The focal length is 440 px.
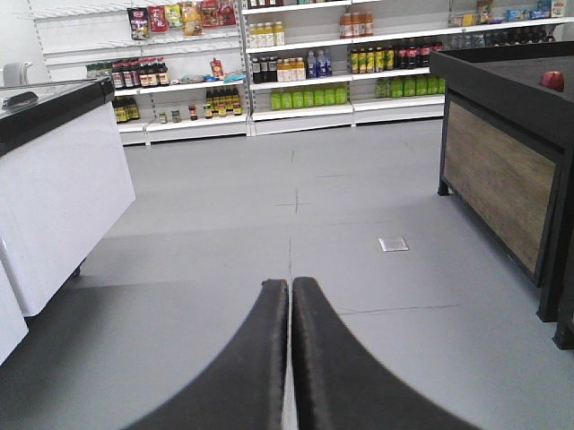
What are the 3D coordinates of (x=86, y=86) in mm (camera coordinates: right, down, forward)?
(-696, -405, 1578)

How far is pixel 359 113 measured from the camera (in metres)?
3.92

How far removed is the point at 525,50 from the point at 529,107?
113.0 centimetres

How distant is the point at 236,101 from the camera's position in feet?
13.54

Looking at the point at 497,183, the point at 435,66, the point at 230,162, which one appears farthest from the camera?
the point at 230,162

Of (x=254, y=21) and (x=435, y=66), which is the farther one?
(x=254, y=21)

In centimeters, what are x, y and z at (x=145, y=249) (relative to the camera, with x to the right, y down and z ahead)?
(-68.6, 24.0, 220.8)

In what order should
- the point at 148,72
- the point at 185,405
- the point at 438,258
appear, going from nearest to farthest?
the point at 185,405 < the point at 438,258 < the point at 148,72

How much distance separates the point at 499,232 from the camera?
177.7 cm

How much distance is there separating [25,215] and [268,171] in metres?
2.00

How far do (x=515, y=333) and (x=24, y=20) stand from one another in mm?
4376

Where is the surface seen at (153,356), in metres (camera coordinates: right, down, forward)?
(-0.441, 0.524, 1.511)

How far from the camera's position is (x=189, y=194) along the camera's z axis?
2834mm

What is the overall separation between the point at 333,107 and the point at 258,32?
0.91 m

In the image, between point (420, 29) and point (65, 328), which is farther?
point (420, 29)

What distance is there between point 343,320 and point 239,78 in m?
2.80

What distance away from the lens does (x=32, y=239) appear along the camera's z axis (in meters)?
1.23

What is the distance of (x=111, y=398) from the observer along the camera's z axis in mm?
1362

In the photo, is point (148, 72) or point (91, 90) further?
point (148, 72)

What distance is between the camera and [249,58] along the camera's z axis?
4054mm

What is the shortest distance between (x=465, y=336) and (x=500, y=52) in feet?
4.81

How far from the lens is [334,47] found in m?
4.11

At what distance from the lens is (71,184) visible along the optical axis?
56.63 inches
